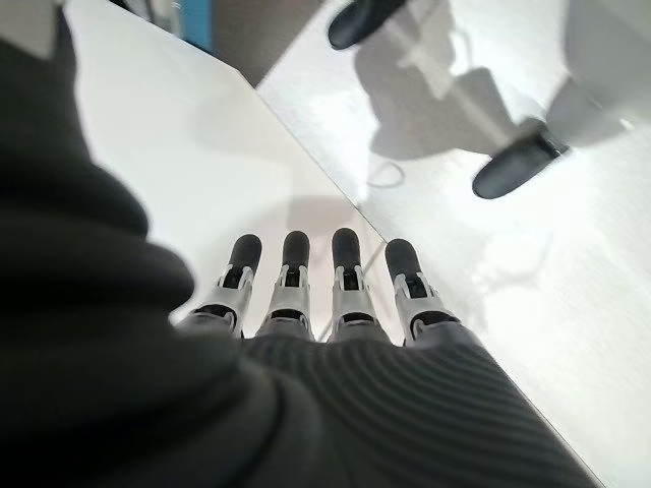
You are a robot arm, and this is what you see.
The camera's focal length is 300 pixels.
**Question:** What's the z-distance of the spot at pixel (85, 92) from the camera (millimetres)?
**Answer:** The distance from the camera to the spot at pixel (85, 92) is 204 millimetres.

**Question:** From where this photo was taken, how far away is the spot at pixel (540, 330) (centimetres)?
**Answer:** From where the picture was taken, the spot at pixel (540, 330) is about 46.0 centimetres away.

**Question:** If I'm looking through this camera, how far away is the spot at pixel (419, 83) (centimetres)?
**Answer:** Seen from the camera, the spot at pixel (419, 83) lies at a depth of 47.0 centimetres.

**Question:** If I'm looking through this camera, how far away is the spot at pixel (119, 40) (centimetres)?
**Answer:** Measured from the camera, the spot at pixel (119, 40) is 28.2 centimetres away.

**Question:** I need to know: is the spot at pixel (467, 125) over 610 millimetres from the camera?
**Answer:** no

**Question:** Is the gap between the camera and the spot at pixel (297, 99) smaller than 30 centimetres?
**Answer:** no

